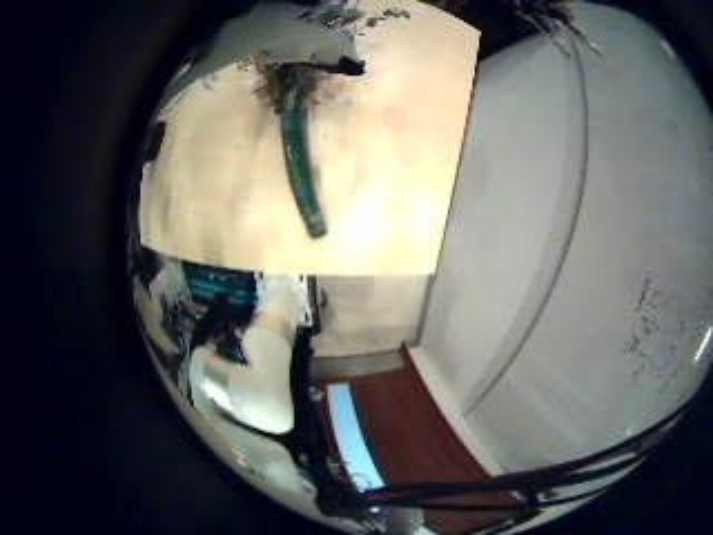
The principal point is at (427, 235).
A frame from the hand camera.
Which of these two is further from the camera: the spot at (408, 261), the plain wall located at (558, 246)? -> I think the plain wall located at (558, 246).
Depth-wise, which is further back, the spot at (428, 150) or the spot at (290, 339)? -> The spot at (428, 150).
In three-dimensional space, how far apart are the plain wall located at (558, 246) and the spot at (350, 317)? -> It's about 131.4 cm.
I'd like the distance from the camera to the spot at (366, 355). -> Somewhere near 124.5 cm.
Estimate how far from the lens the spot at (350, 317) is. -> Estimated at 108.8 cm.
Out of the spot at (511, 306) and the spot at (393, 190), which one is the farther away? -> That would be the spot at (511, 306).
